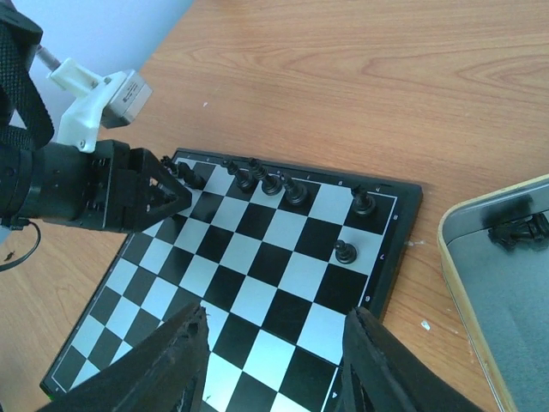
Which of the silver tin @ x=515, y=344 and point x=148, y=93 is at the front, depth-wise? silver tin @ x=515, y=344
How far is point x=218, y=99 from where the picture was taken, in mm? 444
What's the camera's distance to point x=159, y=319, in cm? 29.7
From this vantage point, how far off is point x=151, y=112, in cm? 50.3
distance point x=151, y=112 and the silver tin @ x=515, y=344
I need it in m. 0.499
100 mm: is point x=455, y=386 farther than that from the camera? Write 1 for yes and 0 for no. 1
